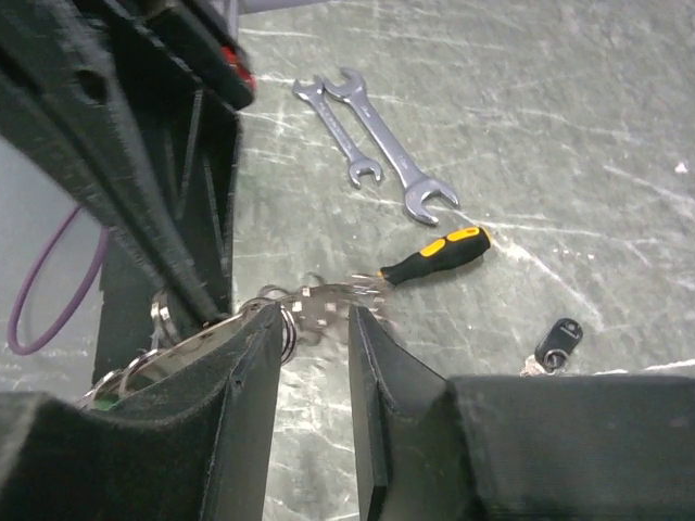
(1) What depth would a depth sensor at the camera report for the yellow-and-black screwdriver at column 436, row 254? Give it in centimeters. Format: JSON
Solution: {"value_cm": 40.2}
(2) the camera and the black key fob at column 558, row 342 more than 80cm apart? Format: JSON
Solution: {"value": false}
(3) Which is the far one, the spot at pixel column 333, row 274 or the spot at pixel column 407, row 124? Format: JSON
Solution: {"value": "spot at pixel column 407, row 124"}
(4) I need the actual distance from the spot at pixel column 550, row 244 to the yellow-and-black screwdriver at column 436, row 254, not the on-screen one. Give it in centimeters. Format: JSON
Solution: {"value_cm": 10.9}
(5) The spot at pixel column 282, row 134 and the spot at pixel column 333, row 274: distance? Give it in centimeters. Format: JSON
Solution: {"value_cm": 17.9}
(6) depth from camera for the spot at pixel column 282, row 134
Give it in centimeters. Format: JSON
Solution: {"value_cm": 51.0}
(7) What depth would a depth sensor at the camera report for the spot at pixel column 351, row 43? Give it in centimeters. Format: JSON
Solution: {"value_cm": 56.4}
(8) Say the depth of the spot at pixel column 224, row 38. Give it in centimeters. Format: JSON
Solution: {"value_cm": 16.3}
